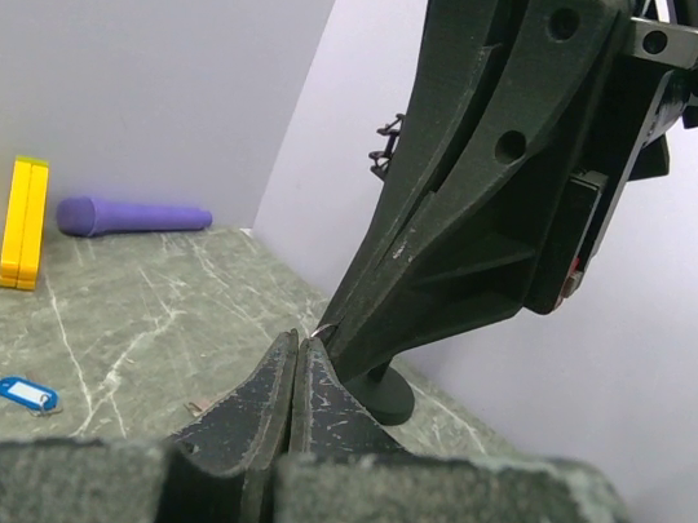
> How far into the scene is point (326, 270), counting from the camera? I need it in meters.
Approximately 0.861 meters.
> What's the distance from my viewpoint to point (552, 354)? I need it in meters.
Approximately 0.667 meters.
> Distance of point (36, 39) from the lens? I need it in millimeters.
Approximately 557 millimeters.
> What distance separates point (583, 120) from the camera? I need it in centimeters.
Approximately 15.8 centimeters.
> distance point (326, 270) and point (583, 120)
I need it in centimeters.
Approximately 71.2 centimeters.
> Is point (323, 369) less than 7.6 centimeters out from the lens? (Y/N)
N.
